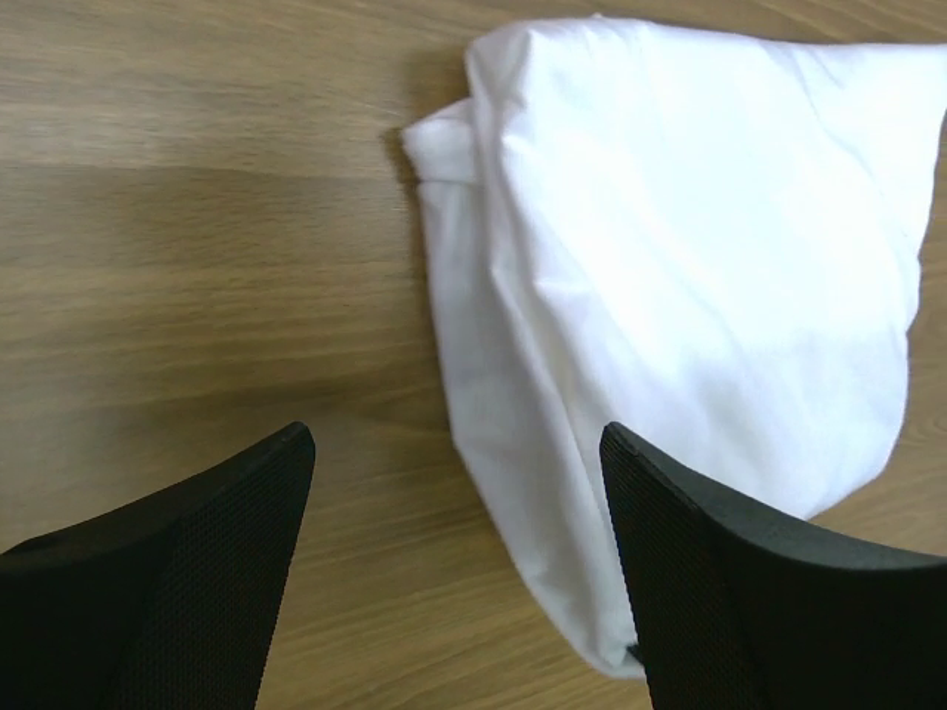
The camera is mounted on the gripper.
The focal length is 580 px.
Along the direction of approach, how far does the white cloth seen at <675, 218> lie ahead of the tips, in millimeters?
101 millimeters.
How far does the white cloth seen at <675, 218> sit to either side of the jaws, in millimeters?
81 millimeters right.
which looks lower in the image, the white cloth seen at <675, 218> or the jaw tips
The jaw tips.
